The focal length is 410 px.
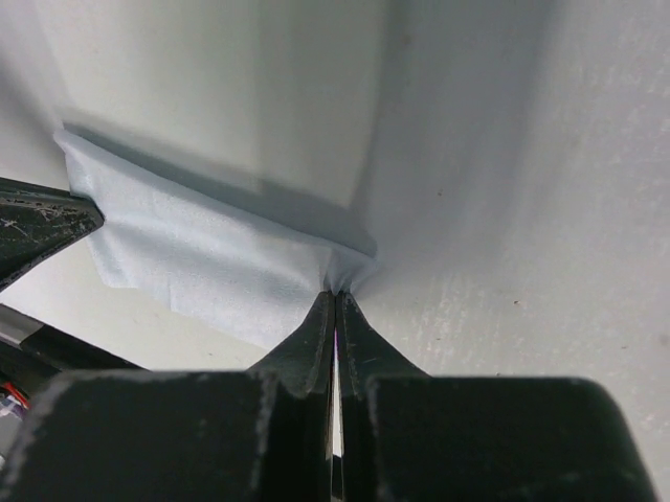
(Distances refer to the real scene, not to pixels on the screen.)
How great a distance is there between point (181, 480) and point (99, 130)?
0.169m

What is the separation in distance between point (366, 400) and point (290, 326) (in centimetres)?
14.0

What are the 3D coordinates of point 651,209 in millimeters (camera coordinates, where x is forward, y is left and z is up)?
(99, -76, 11)

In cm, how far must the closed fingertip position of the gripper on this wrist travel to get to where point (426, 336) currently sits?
3.6

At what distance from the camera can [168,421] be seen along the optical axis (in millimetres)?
32

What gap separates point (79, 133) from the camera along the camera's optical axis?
167 millimetres

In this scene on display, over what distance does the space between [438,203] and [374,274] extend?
0.119 ft

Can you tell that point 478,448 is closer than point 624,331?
Yes

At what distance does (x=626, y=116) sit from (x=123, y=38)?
0.486 ft

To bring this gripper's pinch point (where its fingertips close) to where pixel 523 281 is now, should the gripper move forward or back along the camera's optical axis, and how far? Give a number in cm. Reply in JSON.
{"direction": "back", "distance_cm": 2.6}

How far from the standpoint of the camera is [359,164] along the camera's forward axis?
0.408ft

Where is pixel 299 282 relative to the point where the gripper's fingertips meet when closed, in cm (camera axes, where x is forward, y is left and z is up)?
(0.7, 1.4, 0.6)

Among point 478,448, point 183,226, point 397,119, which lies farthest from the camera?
point 183,226

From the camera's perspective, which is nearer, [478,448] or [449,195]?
[478,448]

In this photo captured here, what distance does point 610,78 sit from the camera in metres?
0.089

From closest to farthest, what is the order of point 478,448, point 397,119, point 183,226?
1. point 478,448
2. point 397,119
3. point 183,226

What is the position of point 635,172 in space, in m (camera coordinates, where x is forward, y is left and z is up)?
(0.096, -0.071, 0.020)

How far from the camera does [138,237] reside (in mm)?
181

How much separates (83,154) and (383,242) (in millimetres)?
128

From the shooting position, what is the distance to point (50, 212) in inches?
6.39

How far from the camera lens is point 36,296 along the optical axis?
0.876 ft

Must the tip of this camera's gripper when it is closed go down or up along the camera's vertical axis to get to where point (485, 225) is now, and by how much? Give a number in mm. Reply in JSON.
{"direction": "up", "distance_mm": 25}

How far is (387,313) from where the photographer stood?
0.151 m

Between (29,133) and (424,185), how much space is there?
0.176 metres

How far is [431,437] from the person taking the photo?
0.031m

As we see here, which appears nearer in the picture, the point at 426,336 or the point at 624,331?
the point at 624,331

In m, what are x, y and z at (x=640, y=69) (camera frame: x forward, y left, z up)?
(0.086, -0.064, 0.039)
